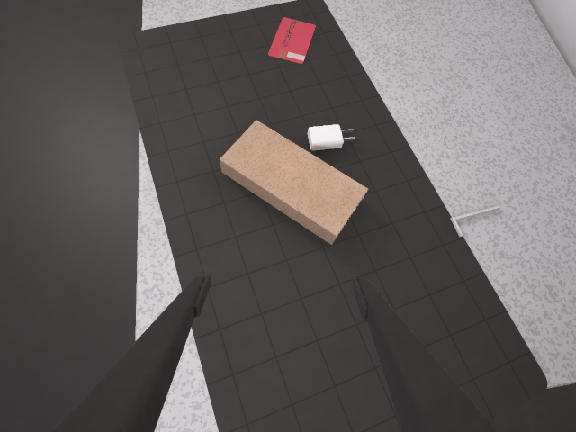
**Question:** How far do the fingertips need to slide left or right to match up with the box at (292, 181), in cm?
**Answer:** right by 1.0 centimeters

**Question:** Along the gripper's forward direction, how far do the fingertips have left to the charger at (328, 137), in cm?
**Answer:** approx. 30.9 centimeters

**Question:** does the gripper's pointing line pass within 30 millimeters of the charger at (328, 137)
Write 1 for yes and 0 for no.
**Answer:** 0

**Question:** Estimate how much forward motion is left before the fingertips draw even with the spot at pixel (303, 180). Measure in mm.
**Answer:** approx. 248 millimeters

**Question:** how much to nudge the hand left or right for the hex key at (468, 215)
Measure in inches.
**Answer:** right by 8.9 inches

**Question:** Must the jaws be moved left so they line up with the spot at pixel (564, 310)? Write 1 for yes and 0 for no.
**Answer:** 0

